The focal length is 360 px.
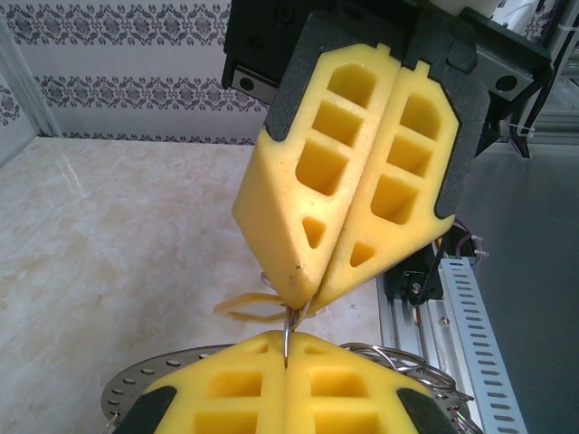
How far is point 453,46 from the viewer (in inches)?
3.83

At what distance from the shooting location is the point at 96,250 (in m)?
0.523

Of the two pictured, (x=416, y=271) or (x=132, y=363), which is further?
(x=416, y=271)

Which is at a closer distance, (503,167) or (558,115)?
(503,167)

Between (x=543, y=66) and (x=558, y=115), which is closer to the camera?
(x=543, y=66)

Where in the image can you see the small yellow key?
(249, 306)

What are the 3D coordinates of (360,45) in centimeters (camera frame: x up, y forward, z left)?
(4.5, 9.1, -2.0)

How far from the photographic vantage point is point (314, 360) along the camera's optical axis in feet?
0.245

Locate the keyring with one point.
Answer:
(287, 342)

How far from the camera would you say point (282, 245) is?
8.1 cm

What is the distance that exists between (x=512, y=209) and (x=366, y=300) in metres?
0.309

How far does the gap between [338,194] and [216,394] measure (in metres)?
0.050

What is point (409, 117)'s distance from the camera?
3.79 inches

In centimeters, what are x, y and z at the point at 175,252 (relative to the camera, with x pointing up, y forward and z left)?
(-4.7, 51.6, 15.6)

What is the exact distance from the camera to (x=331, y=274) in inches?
3.12

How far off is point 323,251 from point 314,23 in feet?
0.188

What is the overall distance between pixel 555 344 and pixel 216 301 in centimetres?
40.0

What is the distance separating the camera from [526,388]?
36.6cm

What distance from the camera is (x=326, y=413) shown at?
60 millimetres
